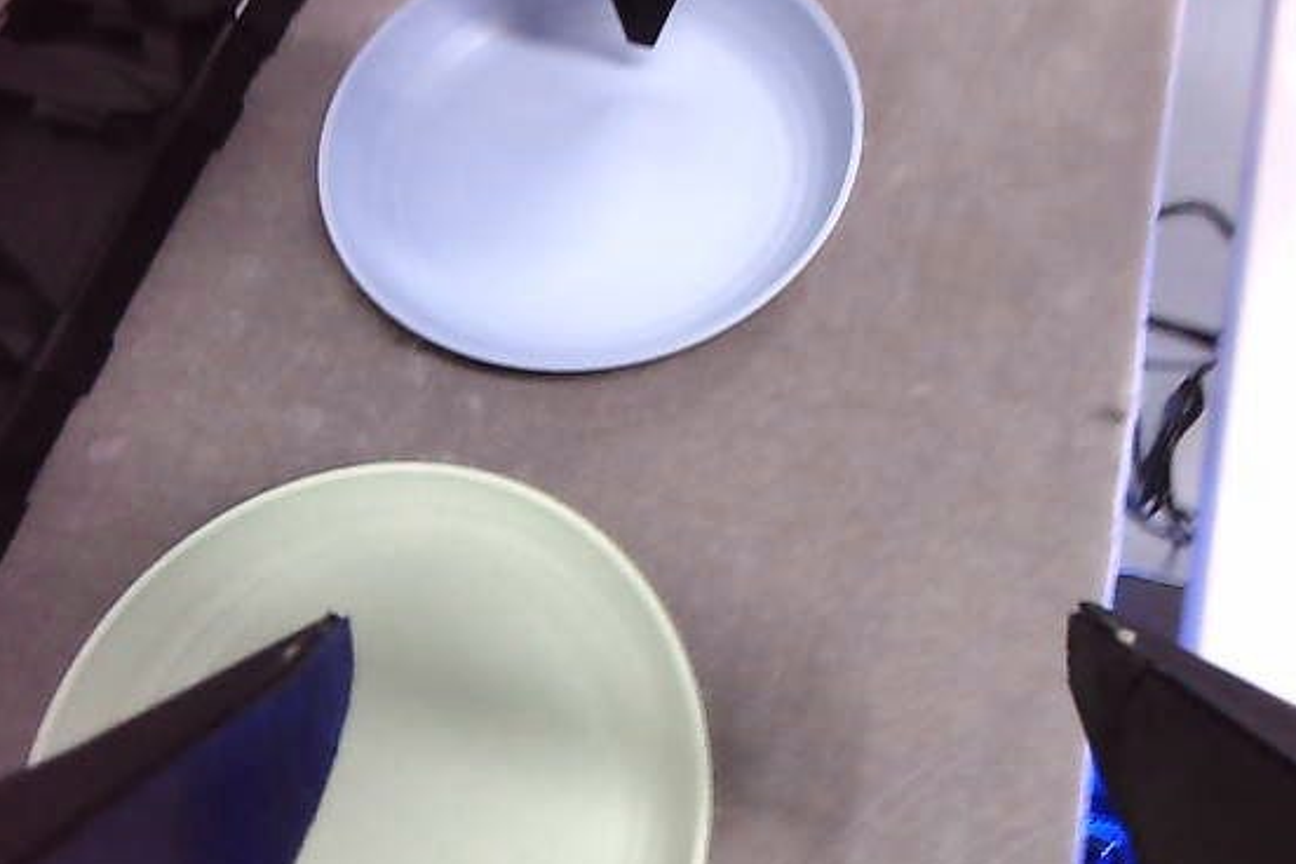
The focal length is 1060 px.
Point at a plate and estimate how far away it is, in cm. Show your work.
Location: (562, 198)
Endpoints: (320, 151), (858, 151)
Apparent size = 858 - 320 = 538 px
Real size ≈ 20.1 cm
Depth = focal length * real size / apparent size = 1060 * 20.1 / 538 = 39.6 cm
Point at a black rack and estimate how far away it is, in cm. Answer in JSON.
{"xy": [92, 104], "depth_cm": 42.8}
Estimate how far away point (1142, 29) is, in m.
0.414
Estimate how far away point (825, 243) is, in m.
0.389
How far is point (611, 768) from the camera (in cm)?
31.6
